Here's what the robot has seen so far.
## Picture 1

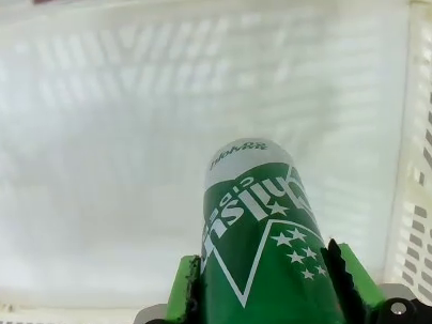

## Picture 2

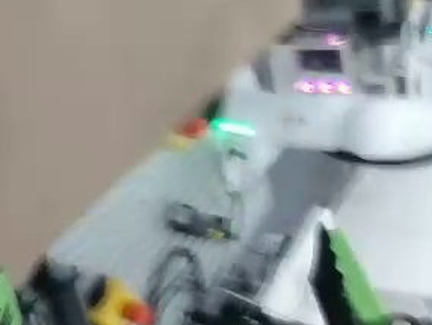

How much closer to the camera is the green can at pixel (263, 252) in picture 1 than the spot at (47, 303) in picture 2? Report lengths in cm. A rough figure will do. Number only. 66
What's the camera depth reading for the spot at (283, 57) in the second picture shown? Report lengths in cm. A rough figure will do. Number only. 342
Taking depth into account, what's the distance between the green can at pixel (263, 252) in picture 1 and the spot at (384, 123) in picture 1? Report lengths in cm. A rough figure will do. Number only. 17
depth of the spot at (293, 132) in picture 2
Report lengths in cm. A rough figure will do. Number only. 109
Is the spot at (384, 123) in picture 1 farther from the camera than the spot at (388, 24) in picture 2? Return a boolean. False
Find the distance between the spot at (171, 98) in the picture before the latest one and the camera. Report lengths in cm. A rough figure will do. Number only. 24
